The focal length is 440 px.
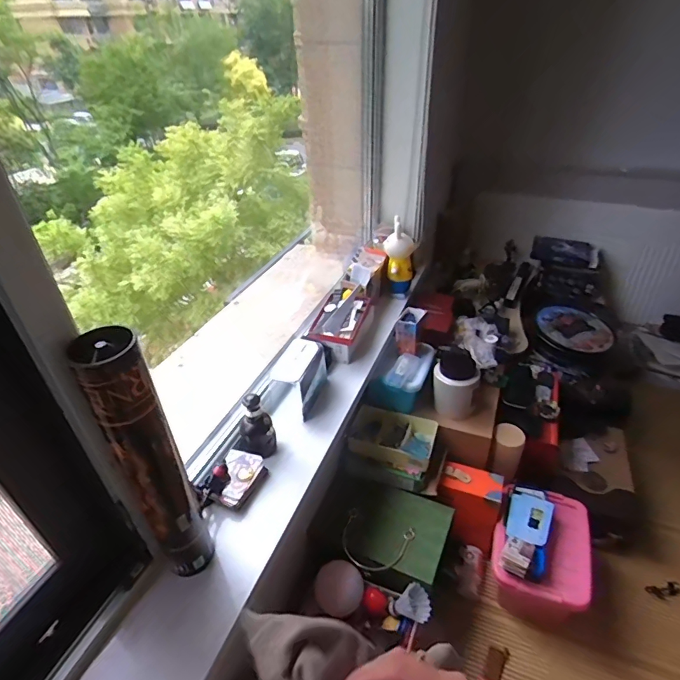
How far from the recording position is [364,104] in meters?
1.154

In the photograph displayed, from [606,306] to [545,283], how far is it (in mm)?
244

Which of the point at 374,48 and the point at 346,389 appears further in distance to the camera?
the point at 374,48

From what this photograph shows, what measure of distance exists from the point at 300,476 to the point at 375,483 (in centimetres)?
29.9

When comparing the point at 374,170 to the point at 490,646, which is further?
the point at 374,170

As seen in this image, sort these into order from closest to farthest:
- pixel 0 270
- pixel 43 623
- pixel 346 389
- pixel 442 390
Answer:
pixel 0 270, pixel 43 623, pixel 346 389, pixel 442 390

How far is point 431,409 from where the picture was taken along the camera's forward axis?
1.089m

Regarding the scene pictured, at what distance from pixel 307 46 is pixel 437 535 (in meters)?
1.223

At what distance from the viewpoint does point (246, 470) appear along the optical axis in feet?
2.459

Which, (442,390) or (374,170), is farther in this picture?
(374,170)

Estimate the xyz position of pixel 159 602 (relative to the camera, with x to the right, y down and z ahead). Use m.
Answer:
(-0.254, 0.369, 0.618)

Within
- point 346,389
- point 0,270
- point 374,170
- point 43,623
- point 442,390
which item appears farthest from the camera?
point 374,170

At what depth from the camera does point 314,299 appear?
1.214 m

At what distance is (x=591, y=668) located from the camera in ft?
3.008

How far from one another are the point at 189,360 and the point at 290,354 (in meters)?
0.331

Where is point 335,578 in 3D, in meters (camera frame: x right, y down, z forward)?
(-0.009, 0.465, 0.859)

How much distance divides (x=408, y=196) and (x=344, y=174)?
20.1 centimetres

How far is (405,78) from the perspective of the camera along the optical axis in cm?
110.8

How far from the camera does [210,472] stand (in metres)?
0.722

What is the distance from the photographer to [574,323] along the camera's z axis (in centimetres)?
140.9

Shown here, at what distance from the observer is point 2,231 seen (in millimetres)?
368

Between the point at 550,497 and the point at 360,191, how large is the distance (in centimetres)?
94.0

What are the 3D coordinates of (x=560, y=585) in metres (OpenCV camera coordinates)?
(0.455, 0.506, 0.905)
